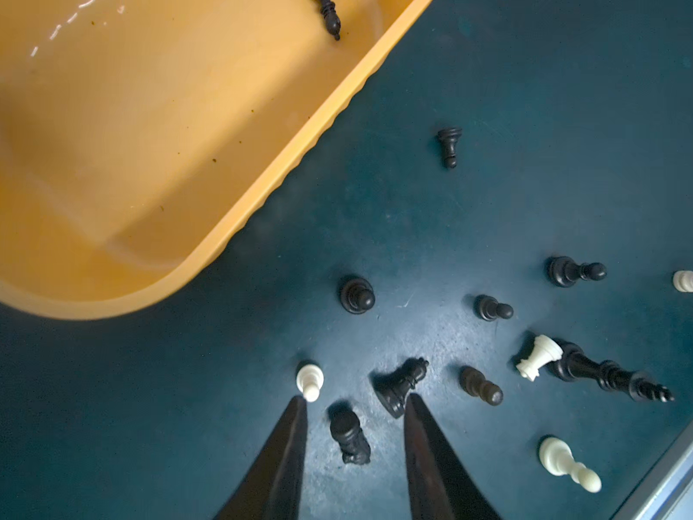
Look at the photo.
Weighing pixel [620, 101] against pixel [185, 492] for camera distance, the nearer is pixel [185, 492].
Ranking pixel [623, 142] and pixel [418, 236] by depth, the farther comes out as pixel [623, 142].
Looking at pixel [679, 112] and pixel [445, 243], the one further back is pixel [679, 112].
The distance of pixel [185, 492] from pixel [418, 236] is about 191 millimetres.
The distance from the camera to pixel [119, 320] is 162 millimetres.
